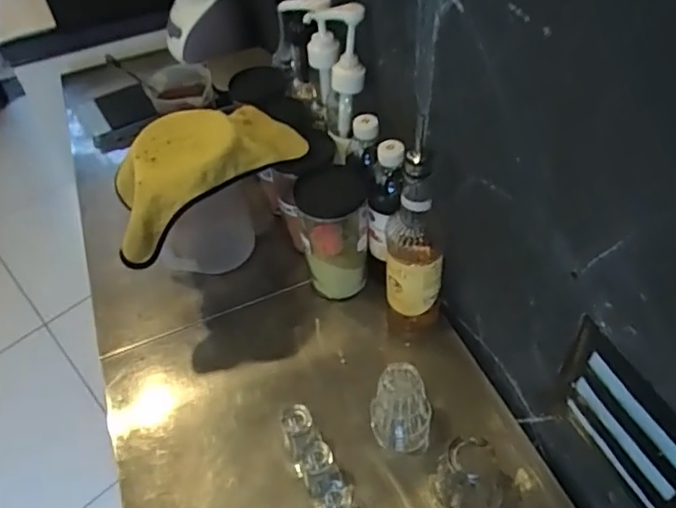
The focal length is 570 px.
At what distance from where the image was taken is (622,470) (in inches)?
20.81

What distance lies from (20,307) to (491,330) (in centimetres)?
196.8

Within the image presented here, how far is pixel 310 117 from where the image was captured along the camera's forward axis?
34.18 inches

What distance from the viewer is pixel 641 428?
462 mm

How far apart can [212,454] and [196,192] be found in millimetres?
322

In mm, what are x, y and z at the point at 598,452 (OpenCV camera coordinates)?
(249, 189, 556)

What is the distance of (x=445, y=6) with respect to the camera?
0.502 m

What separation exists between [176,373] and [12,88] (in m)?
2.163

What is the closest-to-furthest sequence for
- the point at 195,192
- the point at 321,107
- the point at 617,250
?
the point at 617,250
the point at 195,192
the point at 321,107

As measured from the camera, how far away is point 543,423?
25.39 inches

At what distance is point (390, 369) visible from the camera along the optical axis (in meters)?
0.646

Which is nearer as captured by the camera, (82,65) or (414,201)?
(414,201)

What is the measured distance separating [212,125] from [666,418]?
599 mm

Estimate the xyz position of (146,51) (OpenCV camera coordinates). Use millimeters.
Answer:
(-444, -469, 1297)

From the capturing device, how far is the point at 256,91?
94.7 cm

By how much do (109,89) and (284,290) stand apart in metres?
0.677

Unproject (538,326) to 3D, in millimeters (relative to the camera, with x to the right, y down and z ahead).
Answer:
(208, 75, 595)

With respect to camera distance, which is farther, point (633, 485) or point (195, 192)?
point (195, 192)

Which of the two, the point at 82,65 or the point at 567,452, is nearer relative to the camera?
the point at 567,452

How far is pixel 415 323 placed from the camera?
31.70 inches

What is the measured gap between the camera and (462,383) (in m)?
0.746

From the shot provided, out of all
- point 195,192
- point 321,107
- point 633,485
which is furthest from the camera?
point 321,107

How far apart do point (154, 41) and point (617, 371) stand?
1192mm
